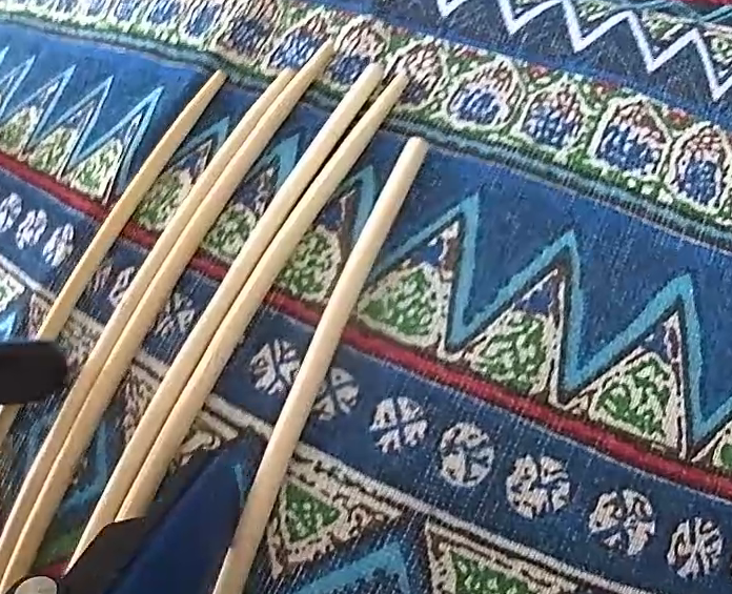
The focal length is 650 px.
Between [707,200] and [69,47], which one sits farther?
[69,47]

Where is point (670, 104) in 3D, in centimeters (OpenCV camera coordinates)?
(7.2, -4.7, 13.9)

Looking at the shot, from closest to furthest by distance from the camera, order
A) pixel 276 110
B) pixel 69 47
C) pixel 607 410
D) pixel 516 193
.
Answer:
pixel 607 410
pixel 516 193
pixel 276 110
pixel 69 47

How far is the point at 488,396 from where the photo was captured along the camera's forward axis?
0.120 m

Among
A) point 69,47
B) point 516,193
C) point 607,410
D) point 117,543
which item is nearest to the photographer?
point 117,543

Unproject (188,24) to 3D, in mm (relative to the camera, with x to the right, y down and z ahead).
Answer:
(-58, -83, 186)

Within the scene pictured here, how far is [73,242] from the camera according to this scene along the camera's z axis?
158 millimetres

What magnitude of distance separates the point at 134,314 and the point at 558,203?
0.322ft

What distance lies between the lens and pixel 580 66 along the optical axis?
0.487 ft

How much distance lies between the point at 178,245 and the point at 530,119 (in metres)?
0.088

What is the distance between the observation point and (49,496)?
12.8 cm

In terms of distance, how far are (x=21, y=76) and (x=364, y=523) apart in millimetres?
189

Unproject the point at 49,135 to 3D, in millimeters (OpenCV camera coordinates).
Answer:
(-100, -48, 180)

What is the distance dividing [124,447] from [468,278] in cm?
8.2

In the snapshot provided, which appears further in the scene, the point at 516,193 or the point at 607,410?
the point at 516,193

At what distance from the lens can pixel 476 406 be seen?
12.0 cm

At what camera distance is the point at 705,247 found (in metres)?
0.124

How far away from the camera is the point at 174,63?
0.588 ft

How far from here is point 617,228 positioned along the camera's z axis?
130 mm

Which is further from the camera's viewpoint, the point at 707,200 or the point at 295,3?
the point at 295,3

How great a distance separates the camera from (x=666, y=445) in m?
0.110

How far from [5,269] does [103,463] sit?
6.7 centimetres
